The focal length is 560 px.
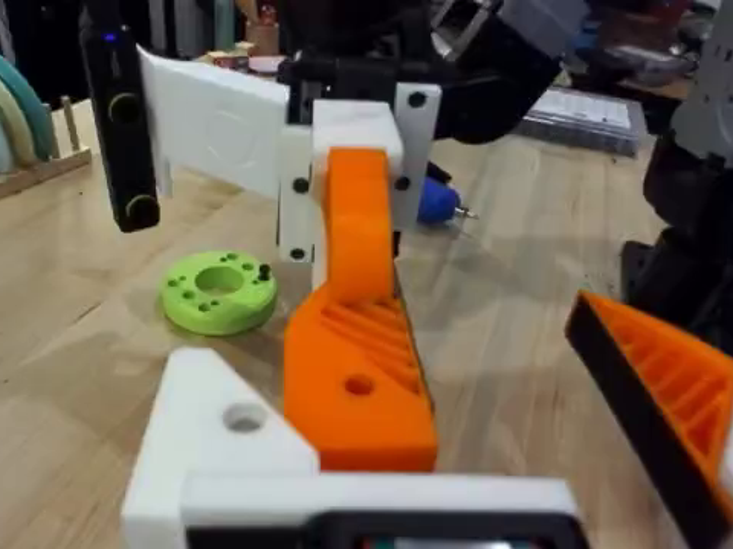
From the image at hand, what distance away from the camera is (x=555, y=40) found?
0.335m

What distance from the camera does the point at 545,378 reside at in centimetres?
41.6

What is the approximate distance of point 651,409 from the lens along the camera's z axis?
16.6 cm

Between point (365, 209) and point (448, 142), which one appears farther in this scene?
point (448, 142)

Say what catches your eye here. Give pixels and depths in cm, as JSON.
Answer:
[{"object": "bare white holder", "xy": [220, 427], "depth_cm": 11.7}]

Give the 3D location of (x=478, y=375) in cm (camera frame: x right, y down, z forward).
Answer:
(8.0, 7.3, 40.9)

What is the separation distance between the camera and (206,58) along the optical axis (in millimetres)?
945

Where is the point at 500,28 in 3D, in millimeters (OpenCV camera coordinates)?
(76, -142, 331)

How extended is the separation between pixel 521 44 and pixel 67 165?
1.553ft

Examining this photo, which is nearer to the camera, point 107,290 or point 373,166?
point 373,166

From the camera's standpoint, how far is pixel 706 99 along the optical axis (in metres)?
0.378

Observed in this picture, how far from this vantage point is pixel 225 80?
10.85 inches

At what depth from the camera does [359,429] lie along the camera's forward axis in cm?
13.6

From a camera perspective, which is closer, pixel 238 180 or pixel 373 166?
pixel 373 166

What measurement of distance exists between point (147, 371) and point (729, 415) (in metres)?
0.324

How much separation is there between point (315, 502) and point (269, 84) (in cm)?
22.6

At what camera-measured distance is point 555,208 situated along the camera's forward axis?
2.121 ft

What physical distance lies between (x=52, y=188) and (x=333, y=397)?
52.6cm
